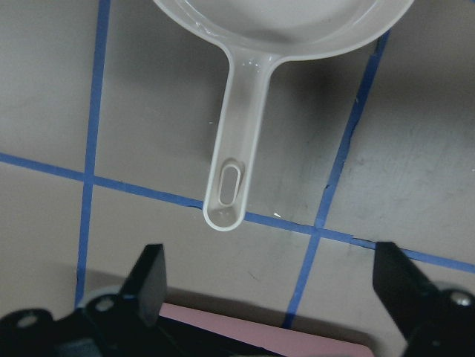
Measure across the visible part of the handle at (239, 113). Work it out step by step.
Real span ~ 15.3 cm
Opposite edges: (216, 229), (253, 50)
Span in the image = sqrt((253 - 216)**2 + (229 - 50)**2) = 183 px
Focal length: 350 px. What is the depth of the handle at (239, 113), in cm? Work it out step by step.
Depth = focal length * real span / span in the image = 350 * 15.3 / 183 = 29.3 cm
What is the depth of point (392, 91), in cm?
31.6
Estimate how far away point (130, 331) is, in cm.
9.2
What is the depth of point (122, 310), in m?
0.099
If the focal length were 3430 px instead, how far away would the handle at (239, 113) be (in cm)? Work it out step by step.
Depth = focal length * real span / span in the image = 3430 * 15.3 / 183 = 286.8 cm
